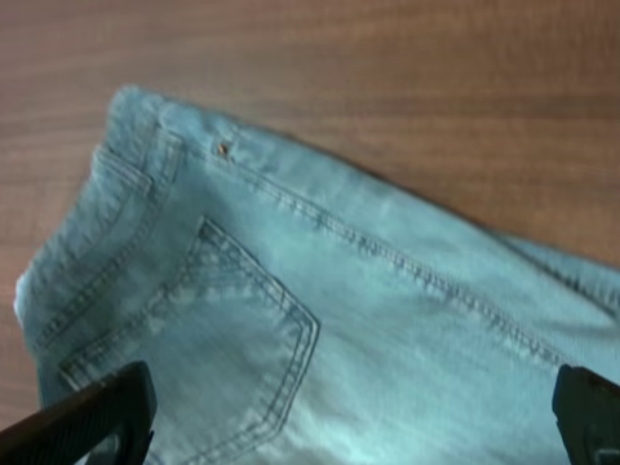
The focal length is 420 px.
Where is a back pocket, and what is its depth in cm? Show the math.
Position in the image: (221, 333)
Endpoints: (145, 304), (276, 433)
Size in the image = sqrt((276 - 145)**2 + (433 - 304)**2) = 184 px
True size ~ 13.0 cm
Depth = focal length * true size / size in the image = 420 * 13.0 / 184 = 29.7 cm
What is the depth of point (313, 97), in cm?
27.8
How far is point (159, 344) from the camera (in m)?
0.296
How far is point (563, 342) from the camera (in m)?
0.223
